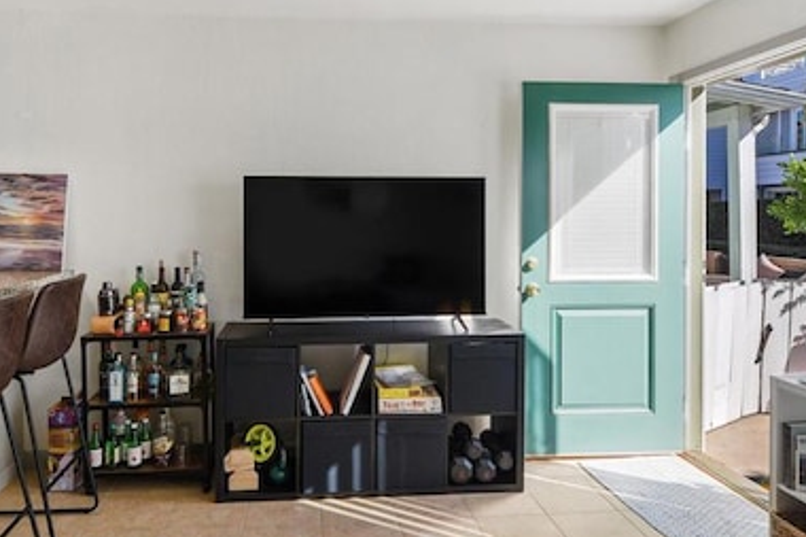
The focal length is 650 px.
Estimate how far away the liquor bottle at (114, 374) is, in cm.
298.8
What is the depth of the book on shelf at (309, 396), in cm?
295.9
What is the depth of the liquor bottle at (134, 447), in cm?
303.6
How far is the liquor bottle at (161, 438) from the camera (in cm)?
311.1
